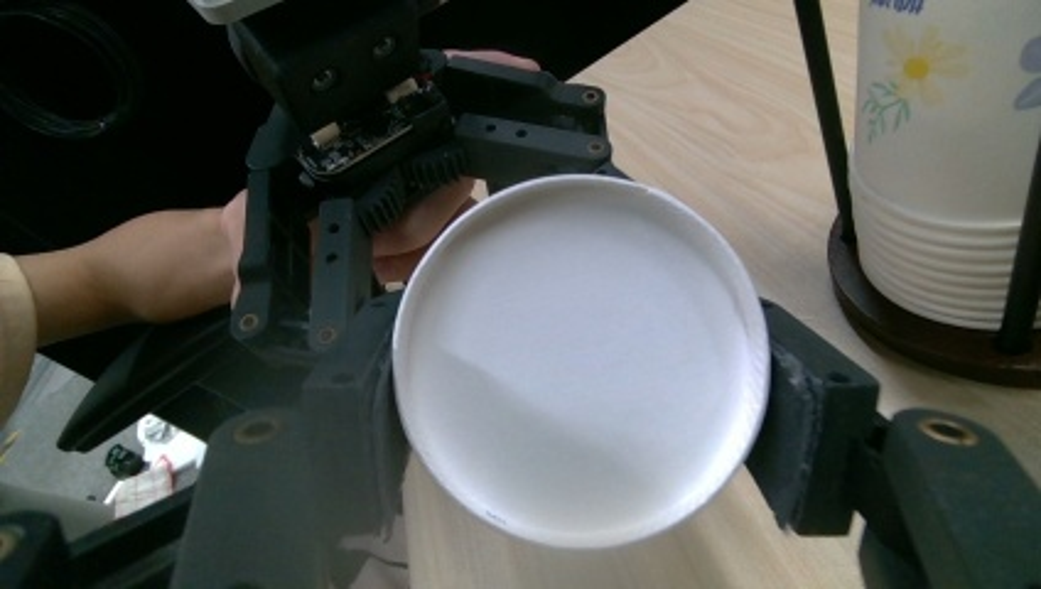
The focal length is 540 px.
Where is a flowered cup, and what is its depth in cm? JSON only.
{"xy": [948, 60], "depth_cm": 11.7}
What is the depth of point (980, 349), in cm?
16.0
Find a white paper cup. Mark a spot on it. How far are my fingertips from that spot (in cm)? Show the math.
Where the fingertips would meet: at (561, 324), depth ≈ 11.2 cm
White paper cup: at (583, 352), depth ≈ 7.7 cm
Ahead = object depth - fingertip depth = 7.7 - 11.2 = -3.5 cm
Right of the fingertips ≈ 0.0 cm
Down from the fingertips ≈ 0.2 cm
Distance = √(ahead² + right² + down²) = √((-3.5)² + 0.0² + 0.2²) = 3.5 cm
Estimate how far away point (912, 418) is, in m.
0.065
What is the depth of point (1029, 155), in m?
0.122
